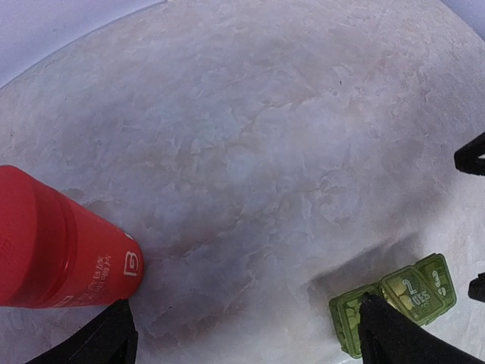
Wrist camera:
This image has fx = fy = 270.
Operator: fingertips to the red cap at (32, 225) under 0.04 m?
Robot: No
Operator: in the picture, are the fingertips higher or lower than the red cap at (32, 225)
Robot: Lower
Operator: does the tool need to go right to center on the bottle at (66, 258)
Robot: No
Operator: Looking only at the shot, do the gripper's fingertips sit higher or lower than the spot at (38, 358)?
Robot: Higher
